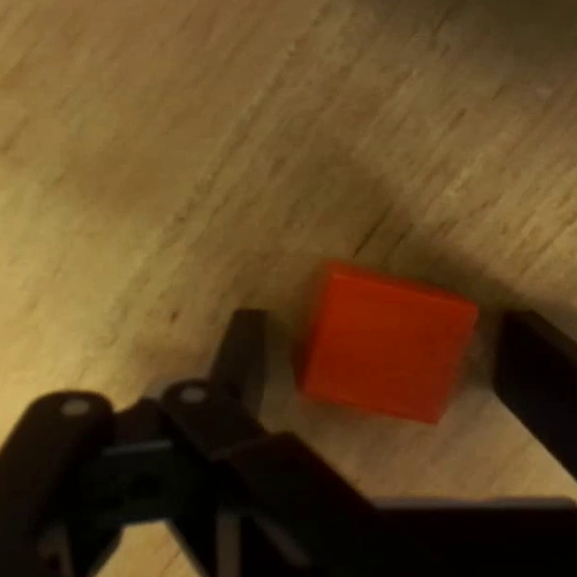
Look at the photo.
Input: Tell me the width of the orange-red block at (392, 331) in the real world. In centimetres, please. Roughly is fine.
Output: 3
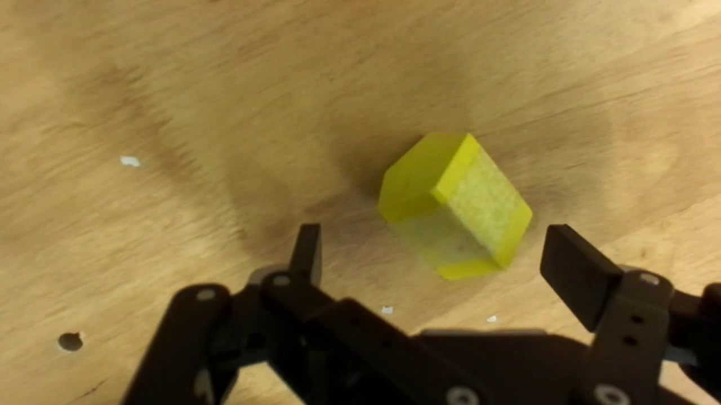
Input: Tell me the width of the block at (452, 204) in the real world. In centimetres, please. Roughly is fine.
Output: 5
